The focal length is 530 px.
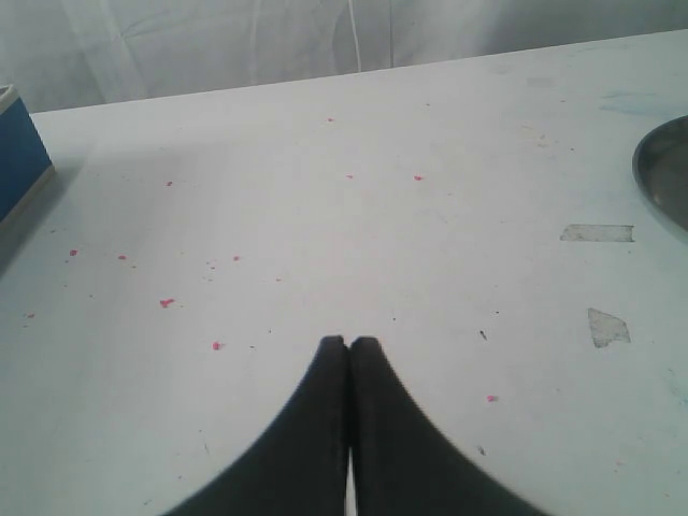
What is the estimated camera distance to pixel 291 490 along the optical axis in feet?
0.208

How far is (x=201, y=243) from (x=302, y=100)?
0.947 ft

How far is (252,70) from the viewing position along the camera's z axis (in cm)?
75.2

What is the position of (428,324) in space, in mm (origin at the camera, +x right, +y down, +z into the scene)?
(53, 56, 327)

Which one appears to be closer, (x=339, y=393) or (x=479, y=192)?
(x=339, y=393)

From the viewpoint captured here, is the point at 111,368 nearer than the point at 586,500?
No

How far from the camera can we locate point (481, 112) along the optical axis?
567 millimetres

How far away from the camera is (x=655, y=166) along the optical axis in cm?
43.0

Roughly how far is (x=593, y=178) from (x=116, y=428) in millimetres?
392

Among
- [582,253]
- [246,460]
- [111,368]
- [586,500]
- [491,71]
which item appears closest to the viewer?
[246,460]

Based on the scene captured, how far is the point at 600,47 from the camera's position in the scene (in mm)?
693

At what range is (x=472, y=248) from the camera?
38.0cm

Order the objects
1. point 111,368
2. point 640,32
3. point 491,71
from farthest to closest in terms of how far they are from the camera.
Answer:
point 640,32, point 491,71, point 111,368

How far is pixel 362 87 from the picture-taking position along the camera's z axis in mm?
658

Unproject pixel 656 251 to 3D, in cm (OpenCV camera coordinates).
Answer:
(21.2, 1.1, 36.1)

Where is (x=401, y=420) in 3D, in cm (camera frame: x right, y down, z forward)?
(0.9, 2.9, 8.2)

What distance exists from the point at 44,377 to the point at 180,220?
0.163m

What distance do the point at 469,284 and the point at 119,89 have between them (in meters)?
0.619

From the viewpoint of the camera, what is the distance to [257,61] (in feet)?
2.444

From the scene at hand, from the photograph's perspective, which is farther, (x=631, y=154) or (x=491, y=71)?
(x=491, y=71)

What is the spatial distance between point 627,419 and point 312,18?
617 millimetres

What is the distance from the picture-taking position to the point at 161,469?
0.270 meters

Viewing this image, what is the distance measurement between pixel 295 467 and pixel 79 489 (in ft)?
0.824
